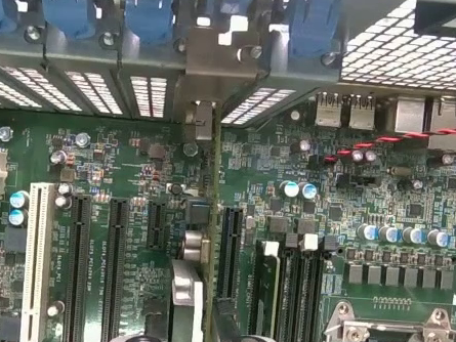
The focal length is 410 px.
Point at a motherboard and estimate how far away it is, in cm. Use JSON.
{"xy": [111, 246], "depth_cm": 21.8}
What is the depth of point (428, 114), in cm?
19.7
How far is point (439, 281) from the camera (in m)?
0.223
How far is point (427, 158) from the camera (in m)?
0.224
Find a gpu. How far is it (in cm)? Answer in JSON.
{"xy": [187, 326], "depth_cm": 14.4}
